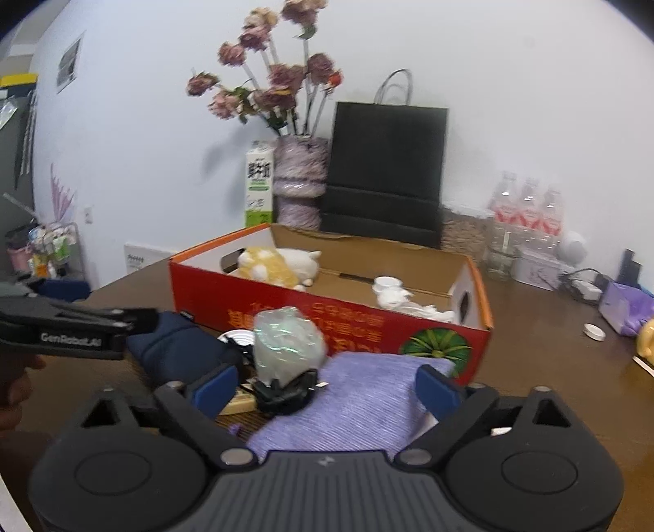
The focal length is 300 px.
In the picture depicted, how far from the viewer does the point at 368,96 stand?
645 mm

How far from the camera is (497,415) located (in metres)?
0.08

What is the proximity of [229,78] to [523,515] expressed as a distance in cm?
107.1

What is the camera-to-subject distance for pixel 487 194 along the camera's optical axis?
64.0cm

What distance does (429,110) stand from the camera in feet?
1.70

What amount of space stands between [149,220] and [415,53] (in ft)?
3.67

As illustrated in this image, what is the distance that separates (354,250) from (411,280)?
0.10m

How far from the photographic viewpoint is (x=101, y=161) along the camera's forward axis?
1.07 m

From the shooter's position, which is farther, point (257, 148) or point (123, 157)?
point (123, 157)

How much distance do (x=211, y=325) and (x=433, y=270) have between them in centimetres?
32.2

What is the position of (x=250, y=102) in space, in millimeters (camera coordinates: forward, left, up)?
(637, 195, 486)

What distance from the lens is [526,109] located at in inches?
20.17

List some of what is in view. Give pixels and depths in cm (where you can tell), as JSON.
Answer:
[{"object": "purple cloth", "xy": [360, 405], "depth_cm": 17.2}, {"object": "dark blue pouch", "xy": [180, 352], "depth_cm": 22.6}, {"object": "yellow plush toy", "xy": [278, 267], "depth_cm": 36.8}, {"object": "white cap", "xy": [594, 330]}, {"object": "red cardboard box", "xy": [286, 298], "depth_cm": 26.9}]

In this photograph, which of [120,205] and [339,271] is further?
[120,205]

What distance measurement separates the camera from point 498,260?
0.57 metres

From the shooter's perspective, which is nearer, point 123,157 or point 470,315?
point 470,315

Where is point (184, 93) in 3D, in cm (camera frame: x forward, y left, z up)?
(80.9, 50.6, 71.5)

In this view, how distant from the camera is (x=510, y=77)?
49.2 centimetres
